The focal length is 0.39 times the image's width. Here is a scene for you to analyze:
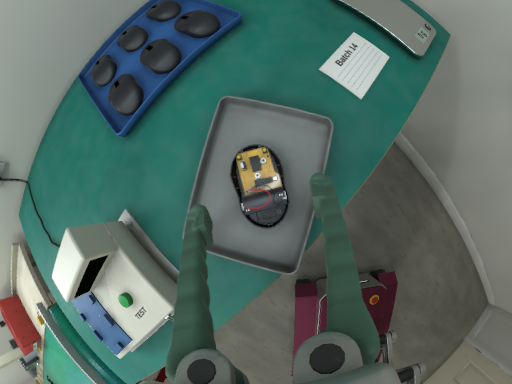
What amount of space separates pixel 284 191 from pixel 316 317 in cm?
81.0

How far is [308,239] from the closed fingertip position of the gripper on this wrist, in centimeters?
11.1

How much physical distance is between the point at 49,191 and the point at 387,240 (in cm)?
141.5

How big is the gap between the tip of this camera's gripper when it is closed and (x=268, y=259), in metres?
0.108

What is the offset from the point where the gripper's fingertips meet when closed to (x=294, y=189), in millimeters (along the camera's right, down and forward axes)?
(45, -11, 74)

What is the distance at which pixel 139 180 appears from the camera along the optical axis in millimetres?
272

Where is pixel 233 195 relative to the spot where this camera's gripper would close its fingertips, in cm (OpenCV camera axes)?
(-3.1, -0.4, 8.1)

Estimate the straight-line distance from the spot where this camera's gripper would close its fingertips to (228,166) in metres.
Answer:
0.100

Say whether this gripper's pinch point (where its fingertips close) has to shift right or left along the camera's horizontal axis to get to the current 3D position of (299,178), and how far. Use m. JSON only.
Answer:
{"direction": "right", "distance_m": 0.051}

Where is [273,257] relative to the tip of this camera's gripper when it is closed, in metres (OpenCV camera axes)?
(0.019, 0.075, 0.074)

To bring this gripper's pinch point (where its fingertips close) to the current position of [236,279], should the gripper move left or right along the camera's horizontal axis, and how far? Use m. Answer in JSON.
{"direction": "left", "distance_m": 0.029}

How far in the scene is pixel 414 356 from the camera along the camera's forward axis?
860 mm

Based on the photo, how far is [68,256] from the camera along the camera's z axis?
0.158 meters

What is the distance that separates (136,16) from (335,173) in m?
0.543

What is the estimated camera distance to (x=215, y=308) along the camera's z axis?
25.5cm

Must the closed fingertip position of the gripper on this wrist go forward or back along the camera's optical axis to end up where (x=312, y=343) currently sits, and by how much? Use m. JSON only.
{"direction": "back", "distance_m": 0.131}

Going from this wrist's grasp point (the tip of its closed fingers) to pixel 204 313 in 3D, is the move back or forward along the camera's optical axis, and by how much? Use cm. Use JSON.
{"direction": "back", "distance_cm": 10.4}

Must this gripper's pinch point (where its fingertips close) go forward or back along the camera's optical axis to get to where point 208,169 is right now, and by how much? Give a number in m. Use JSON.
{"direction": "forward", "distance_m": 0.085}

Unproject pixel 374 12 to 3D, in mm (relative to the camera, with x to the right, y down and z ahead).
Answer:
(226, -342, 226)

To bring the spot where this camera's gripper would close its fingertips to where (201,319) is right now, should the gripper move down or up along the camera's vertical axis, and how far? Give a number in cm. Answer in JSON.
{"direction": "down", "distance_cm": 4.0}
